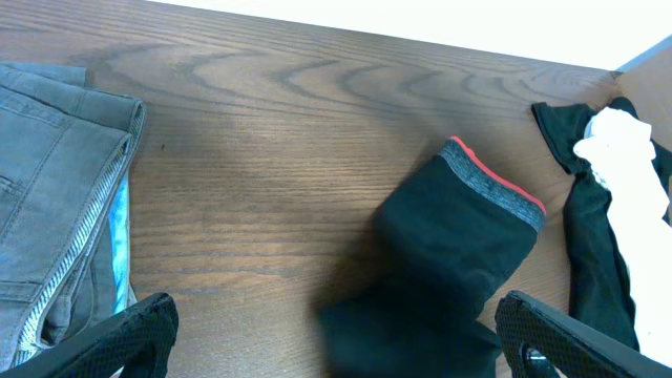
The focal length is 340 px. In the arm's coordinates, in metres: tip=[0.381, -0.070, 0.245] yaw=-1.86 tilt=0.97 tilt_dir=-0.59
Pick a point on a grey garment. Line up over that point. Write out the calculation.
Grey garment: pixel (70, 126)
Going straight down, the gripper lands at: (223, 337)
Gap right in the picture ≈ -0.140 m
Gap up in the picture ≈ 0.138 m
Picture right, in the arm's axes = (cos(yaw), sin(yaw)) = (cos(-1.86), sin(-1.86)) = (-0.285, -0.958)
Picture up, in the arm's axes = (-sin(yaw), cos(yaw)) = (0.958, -0.285)
Move = gap right * picture right + gap up * picture up = -0.140 * (-0.285, -0.958) + 0.138 * (0.958, -0.285) = (0.172, 0.095) m
Goal = tip + move = (0.381, -0.070) + (0.172, 0.095) = (0.553, 0.025) m
Length of the move = sqrt(0.172^2 + 0.095^2) = 0.196 m
Already lined up (within 0.02 m)? 0.196 >= 0.02, so no
